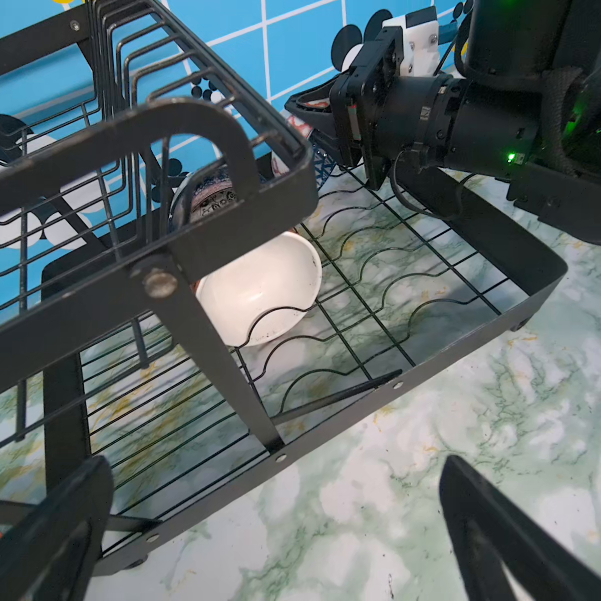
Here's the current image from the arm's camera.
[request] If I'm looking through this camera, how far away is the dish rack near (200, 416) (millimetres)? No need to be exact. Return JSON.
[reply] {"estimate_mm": 313}
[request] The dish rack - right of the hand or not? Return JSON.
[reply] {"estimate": false}
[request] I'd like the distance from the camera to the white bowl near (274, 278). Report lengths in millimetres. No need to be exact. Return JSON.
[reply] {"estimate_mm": 338}
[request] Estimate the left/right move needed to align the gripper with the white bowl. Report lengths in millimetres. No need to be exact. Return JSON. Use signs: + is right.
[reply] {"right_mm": 6}
